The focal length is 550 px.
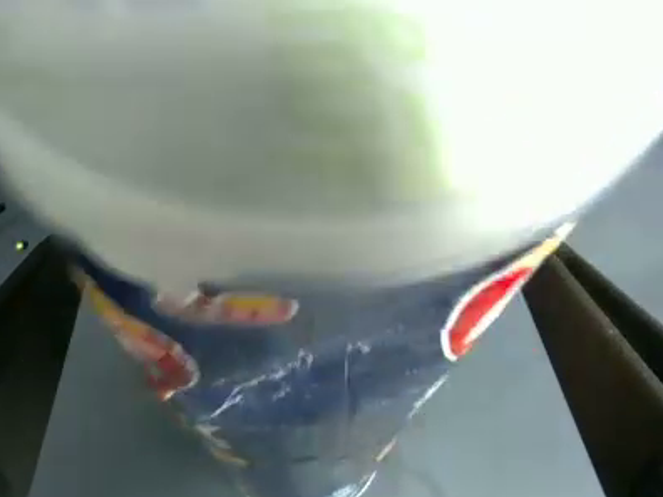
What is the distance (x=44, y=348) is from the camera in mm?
96

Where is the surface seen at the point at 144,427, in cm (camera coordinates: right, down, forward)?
(-8.0, 7.7, 22.5)

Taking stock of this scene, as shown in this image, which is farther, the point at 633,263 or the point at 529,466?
the point at 633,263

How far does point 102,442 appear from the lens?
22.0cm

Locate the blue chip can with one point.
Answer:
(298, 412)

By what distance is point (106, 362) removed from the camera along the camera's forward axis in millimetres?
239

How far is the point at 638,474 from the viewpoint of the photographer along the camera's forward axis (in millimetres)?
89

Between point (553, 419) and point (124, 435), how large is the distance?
18.0 cm

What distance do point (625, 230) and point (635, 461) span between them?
0.237 m

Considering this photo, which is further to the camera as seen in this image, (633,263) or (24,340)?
(633,263)

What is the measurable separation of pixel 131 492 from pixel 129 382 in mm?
47

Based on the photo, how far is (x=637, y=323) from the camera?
9.9 cm

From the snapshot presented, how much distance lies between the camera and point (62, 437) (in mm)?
220

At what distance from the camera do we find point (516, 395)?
245mm

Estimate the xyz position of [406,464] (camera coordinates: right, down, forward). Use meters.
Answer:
(0.030, 0.088, 0.225)

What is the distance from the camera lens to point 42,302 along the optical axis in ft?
0.316
